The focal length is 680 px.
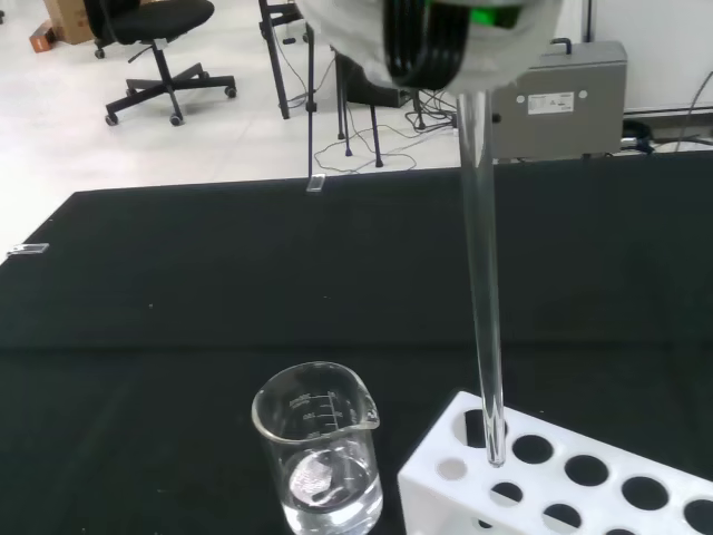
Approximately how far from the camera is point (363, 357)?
57.6cm

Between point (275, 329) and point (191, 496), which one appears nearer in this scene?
point (191, 496)

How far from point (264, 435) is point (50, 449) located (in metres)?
0.247

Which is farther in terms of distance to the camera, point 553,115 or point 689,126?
point 689,126

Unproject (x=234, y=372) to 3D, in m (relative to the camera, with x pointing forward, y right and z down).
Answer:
(0.581, -0.107, 0.089)

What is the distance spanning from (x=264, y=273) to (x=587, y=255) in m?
0.322

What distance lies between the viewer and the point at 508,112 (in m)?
2.191

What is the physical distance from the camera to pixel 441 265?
2.221 feet

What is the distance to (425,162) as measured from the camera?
2.598 metres

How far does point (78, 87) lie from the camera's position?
4.002 m

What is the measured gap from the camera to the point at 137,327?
65.5 cm

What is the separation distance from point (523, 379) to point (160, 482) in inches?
11.03

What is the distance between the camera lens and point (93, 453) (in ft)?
1.722

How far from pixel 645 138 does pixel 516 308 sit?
2101 millimetres

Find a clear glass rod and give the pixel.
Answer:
(481, 290)

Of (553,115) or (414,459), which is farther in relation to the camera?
(553,115)

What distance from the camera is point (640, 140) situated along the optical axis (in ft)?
8.017

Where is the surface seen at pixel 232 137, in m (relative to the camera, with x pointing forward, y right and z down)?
(3.062, -0.572, -0.589)
